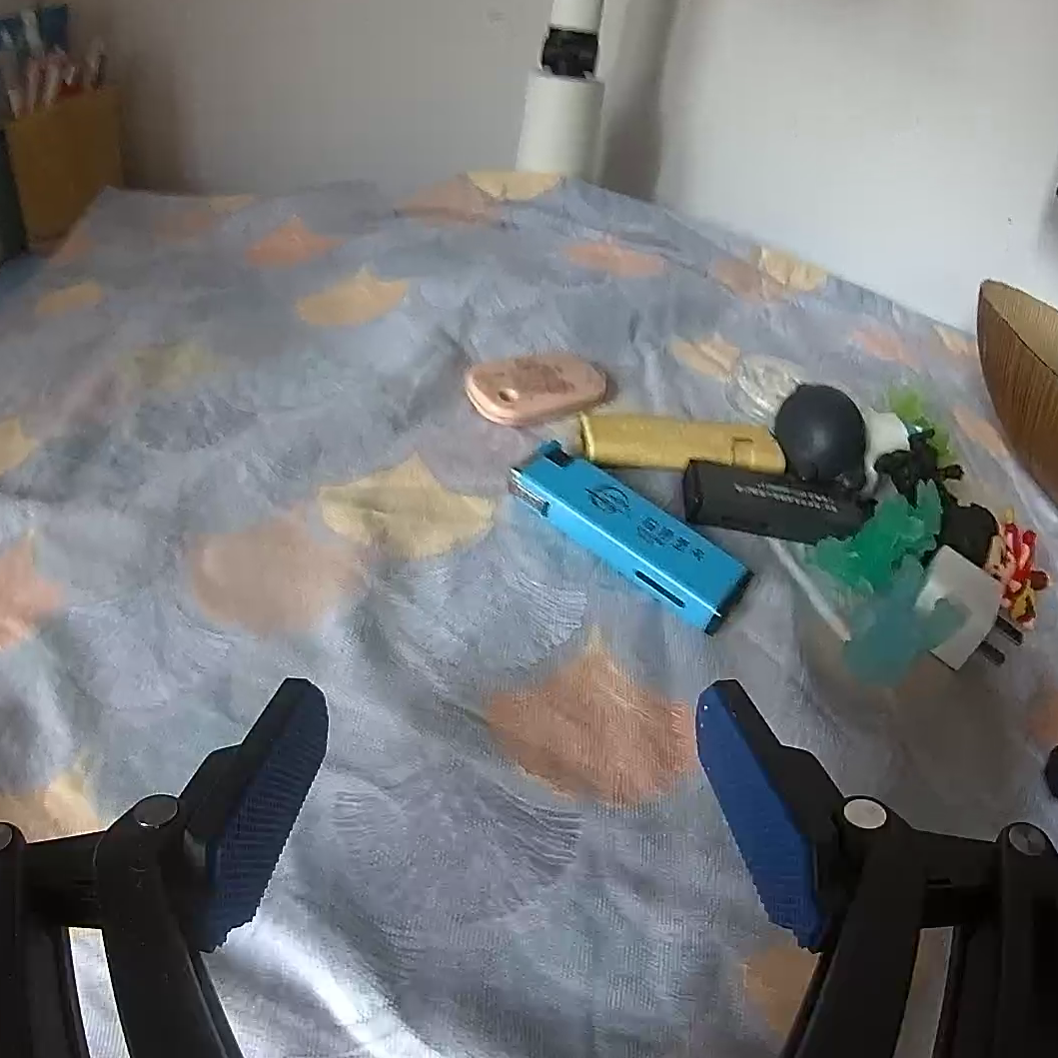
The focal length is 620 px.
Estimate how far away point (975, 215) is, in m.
0.34
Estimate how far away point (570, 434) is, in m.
0.23
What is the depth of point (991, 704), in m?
0.16
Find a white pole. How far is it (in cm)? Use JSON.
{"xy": [564, 91], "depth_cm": 27.8}
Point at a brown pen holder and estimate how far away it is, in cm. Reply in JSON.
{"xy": [65, 154], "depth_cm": 30.7}
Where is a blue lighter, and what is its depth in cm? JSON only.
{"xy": [675, 564], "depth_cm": 17.4}
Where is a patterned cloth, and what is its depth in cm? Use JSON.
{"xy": [210, 466], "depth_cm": 19.8}
